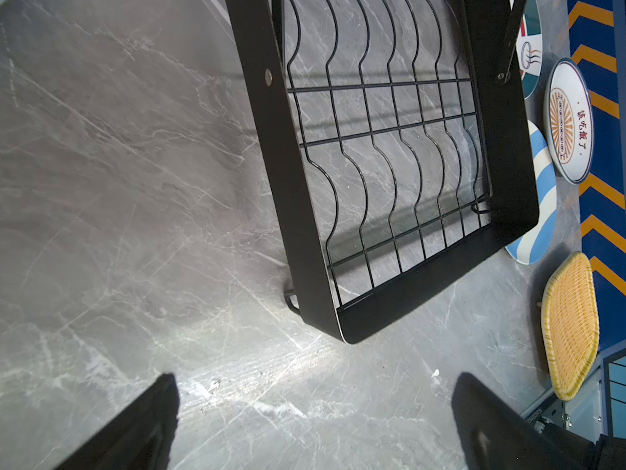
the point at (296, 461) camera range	236mm
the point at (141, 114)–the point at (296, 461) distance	268mm
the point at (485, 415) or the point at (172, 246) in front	The point at (485, 415)
